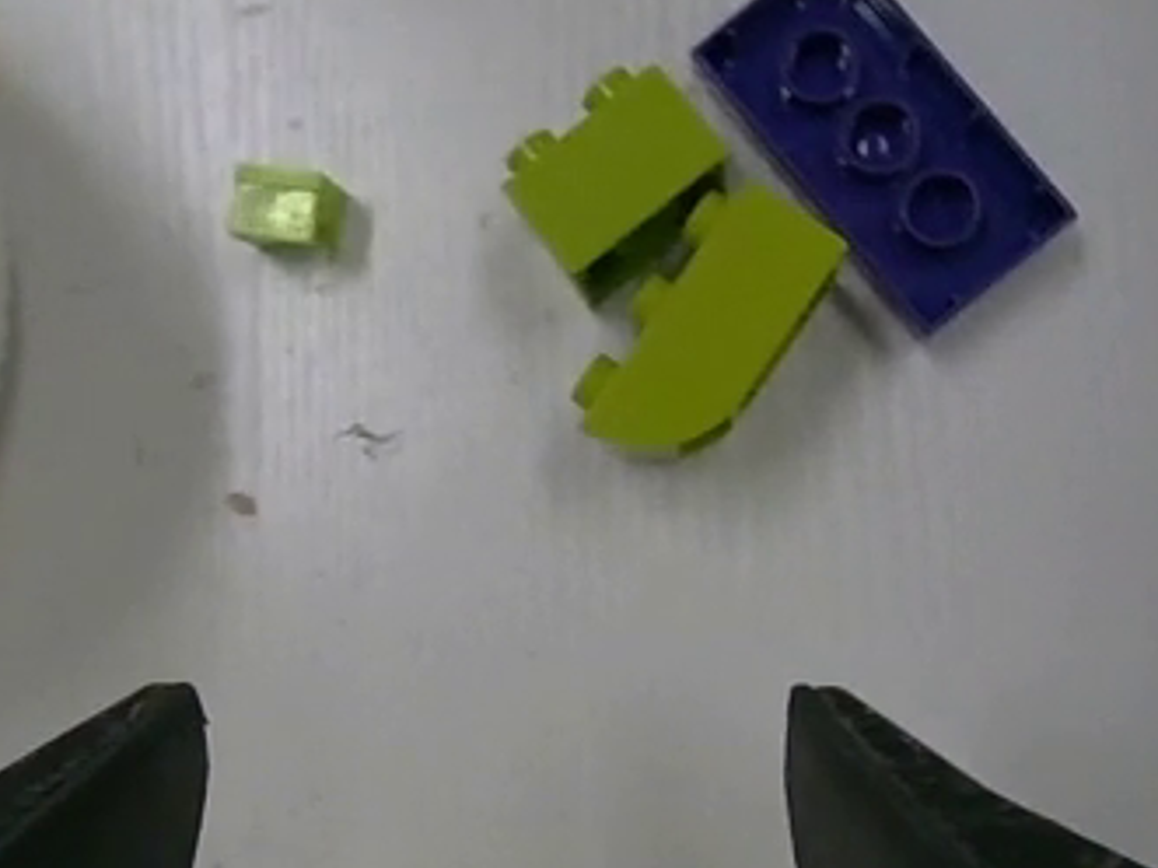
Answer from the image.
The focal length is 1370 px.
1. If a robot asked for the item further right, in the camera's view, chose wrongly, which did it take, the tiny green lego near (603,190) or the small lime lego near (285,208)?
The small lime lego.
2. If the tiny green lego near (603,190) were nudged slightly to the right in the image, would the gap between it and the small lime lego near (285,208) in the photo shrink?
No.
